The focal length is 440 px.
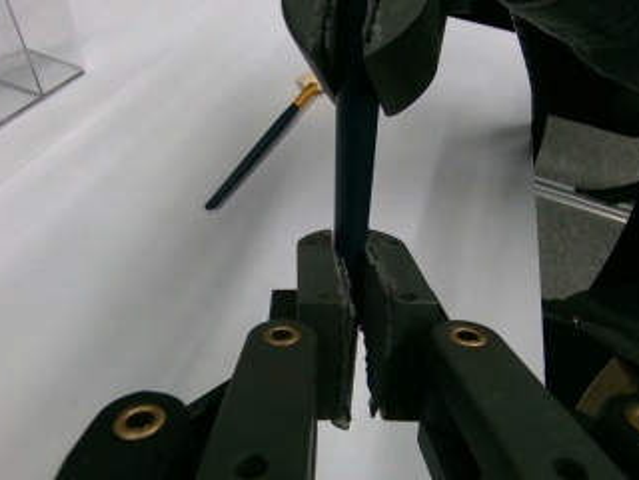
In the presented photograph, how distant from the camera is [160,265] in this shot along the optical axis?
0.204 m

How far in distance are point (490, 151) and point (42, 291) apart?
279 millimetres

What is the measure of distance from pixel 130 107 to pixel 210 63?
7.8 cm

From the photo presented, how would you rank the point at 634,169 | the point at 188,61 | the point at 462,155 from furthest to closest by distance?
1. the point at 634,169
2. the point at 188,61
3. the point at 462,155

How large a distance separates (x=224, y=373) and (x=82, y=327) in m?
0.063

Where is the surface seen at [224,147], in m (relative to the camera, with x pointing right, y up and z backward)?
(-0.058, 0.057, -0.266)

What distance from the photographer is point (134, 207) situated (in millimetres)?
225

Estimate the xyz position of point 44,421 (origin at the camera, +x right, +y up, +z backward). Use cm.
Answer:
(-10.0, -6.6, -15.4)

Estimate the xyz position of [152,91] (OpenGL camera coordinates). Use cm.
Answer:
(-11.4, 10.2, -29.4)

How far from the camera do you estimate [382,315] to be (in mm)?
78

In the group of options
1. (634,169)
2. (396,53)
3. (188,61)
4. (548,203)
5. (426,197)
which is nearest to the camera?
(396,53)

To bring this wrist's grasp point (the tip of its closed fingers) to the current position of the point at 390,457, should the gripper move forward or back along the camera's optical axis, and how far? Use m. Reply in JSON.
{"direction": "forward", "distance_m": 0.051}

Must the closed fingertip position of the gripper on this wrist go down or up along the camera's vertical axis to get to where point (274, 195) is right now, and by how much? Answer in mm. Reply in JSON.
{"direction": "up", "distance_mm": 33}

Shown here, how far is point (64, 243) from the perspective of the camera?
204mm

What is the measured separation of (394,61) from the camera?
0.073 m

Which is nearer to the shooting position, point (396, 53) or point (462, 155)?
point (396, 53)

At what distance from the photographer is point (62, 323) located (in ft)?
0.586

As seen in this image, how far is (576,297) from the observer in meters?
0.448

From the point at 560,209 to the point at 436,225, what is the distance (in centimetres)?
127.5

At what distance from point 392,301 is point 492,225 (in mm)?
204

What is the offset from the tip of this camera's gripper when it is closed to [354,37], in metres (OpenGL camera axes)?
(-0.001, 0.045, 0.034)

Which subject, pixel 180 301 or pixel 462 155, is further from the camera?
pixel 462 155

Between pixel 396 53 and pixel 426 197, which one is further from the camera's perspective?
pixel 426 197

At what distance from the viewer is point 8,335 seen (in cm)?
17.2

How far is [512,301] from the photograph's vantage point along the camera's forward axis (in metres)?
0.222

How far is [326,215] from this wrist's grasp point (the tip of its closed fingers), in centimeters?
12.9

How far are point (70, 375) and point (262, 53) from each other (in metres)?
0.276
